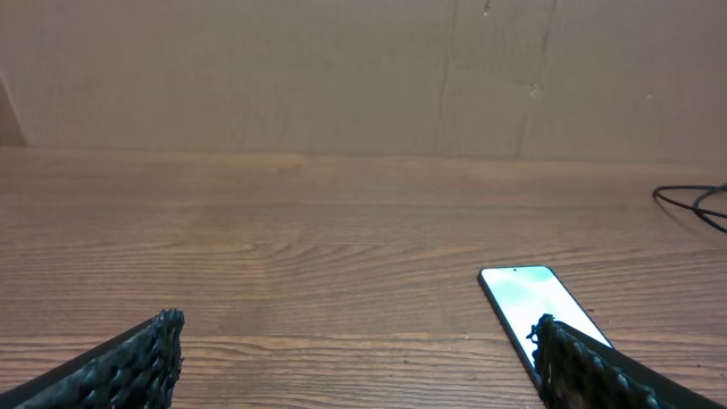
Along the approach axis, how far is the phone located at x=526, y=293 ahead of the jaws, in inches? Approximately 7.8 in.
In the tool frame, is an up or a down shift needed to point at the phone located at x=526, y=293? Move down.
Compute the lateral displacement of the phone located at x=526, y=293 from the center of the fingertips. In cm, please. My estimate is 14.9 cm to the right.
